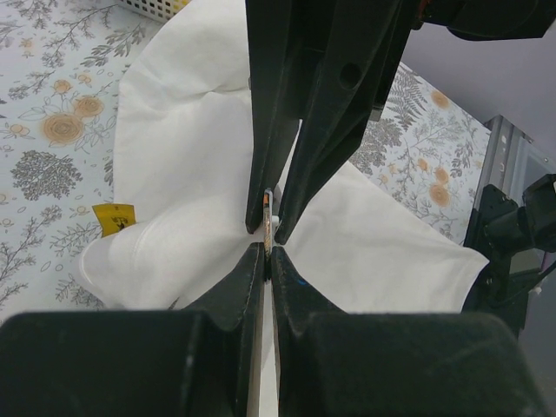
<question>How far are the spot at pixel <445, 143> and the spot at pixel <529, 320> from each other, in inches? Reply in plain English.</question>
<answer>The spot at pixel <529, 320> lies at a distance from the spot at pixel <445, 143> of about 12.1 inches.</answer>
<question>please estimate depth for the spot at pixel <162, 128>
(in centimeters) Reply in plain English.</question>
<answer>Relative to the camera, the spot at pixel <162, 128> sits at a depth of 41.5 centimeters.</answer>
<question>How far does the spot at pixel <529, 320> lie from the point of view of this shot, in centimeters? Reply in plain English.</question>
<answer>From the lens, the spot at pixel <529, 320> is about 50.9 centimeters away.</answer>
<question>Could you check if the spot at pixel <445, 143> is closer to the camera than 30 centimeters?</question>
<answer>No</answer>
